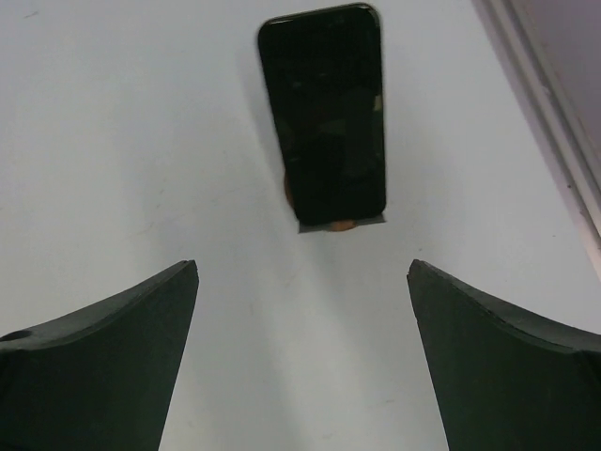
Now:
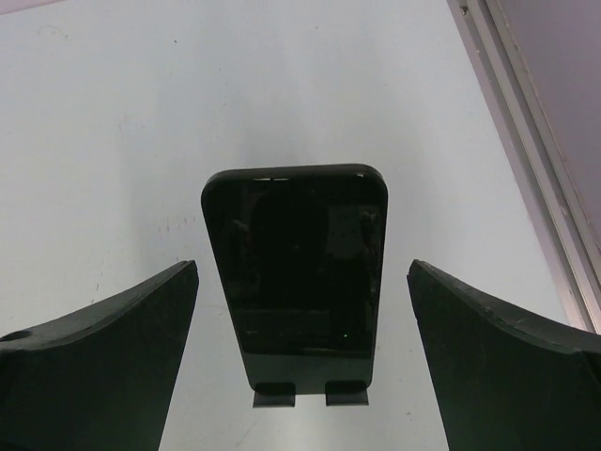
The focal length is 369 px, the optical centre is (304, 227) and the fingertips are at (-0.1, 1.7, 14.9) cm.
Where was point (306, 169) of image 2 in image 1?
[323, 10]
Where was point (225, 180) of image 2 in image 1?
[271, 23]
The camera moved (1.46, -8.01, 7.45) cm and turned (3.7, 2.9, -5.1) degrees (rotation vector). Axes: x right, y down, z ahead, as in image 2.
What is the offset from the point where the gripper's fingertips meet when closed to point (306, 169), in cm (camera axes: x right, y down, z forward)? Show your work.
Match in image 1: (323, 10)
Lens distortion: small
With the camera's turn undone = (323, 10) rotated by (-3.7, -2.9, 5.1) degrees = (321, 43)
Disparity in y = 43 - 169 = -126 px
Pixels from centre = 43 - 227 = -184 px
Depth = (focal length * move down - pixels from centre * move ahead) / disparity = (369 * (-8.01) - (-184) * 7.45) / (-126) = (-2955.69 - (-1370.8)) / (-126) = -1584.89 / (-126) = 12.6 cm
Right of the camera = (x - centre x) * depth / focal length = (306 - 304) * 12.6 / 369 = 0.1 cm
Down from the camera = (y - centre y) * depth / focal length = (169 - 227) * 12.6 / 369 = -2.0 cm
From the fingertips = (right, down, depth) - fingertips = (0.1, -2.0, 12.6) - (-0.1, 1.7, 14.9) = (0.2, -3.7, -2.3) cm
Between the fingers? no
